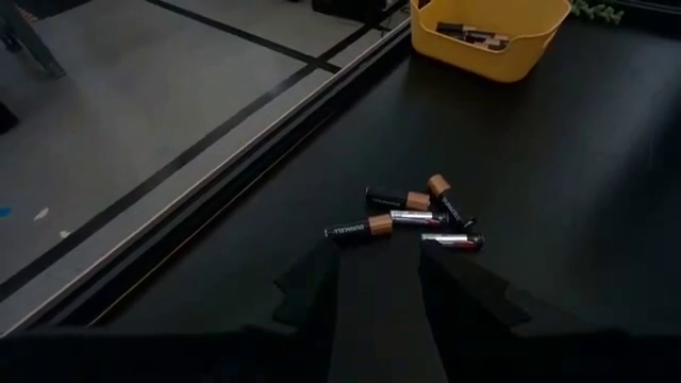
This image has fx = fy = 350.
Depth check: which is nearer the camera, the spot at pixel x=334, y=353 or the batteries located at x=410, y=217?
the spot at pixel x=334, y=353
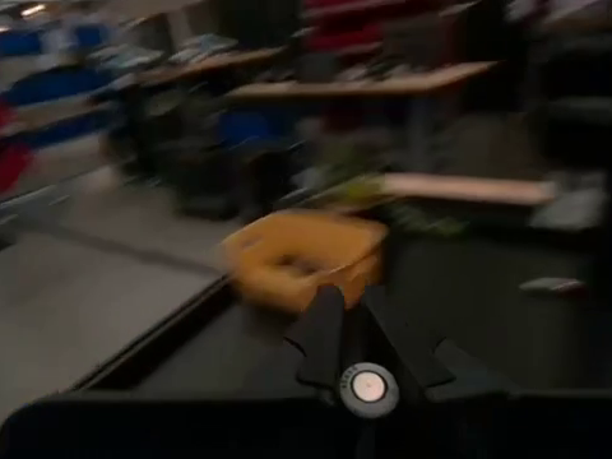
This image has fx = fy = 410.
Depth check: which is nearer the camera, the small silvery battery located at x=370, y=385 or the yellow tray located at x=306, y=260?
the small silvery battery
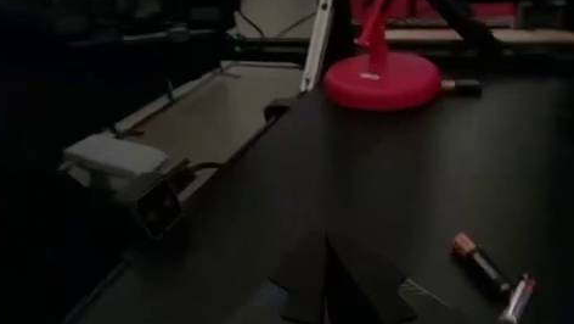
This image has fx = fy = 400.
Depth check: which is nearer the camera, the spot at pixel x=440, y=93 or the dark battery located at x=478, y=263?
the dark battery located at x=478, y=263
